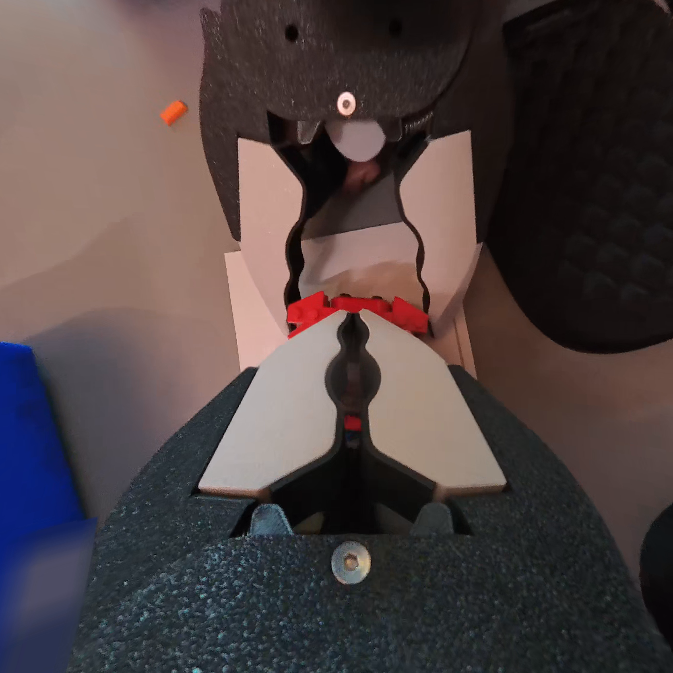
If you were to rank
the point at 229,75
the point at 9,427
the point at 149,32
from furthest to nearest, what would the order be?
the point at 149,32 > the point at 9,427 > the point at 229,75

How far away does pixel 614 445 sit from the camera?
6.18 inches

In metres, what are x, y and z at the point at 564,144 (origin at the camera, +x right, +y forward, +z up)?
(0.114, 0.155, 0.096)

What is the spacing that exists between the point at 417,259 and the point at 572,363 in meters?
0.101

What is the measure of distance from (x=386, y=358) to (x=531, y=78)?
0.173 metres

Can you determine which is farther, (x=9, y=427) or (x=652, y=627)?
(x=9, y=427)

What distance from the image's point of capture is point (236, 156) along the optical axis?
4.80 inches

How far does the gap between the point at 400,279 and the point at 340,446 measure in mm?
125

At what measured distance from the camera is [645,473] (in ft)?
0.505

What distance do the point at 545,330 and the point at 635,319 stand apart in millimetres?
37

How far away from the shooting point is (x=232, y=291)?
193mm

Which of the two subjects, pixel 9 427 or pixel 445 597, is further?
pixel 9 427

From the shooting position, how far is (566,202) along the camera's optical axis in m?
0.153

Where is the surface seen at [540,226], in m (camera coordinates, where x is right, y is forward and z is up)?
(0.101, 0.154, 0.055)

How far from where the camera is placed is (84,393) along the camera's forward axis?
0.654ft

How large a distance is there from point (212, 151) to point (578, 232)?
0.167m

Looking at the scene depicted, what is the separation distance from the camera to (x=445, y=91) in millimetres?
100

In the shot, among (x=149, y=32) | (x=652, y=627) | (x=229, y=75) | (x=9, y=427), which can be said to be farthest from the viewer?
(x=149, y=32)

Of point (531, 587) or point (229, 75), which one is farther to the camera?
point (229, 75)

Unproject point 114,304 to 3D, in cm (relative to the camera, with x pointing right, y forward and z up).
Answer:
(-13.2, 20.2, 1.9)

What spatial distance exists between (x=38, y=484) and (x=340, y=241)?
199 mm

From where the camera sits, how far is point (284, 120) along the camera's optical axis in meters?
0.124

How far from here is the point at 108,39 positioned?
21.9cm
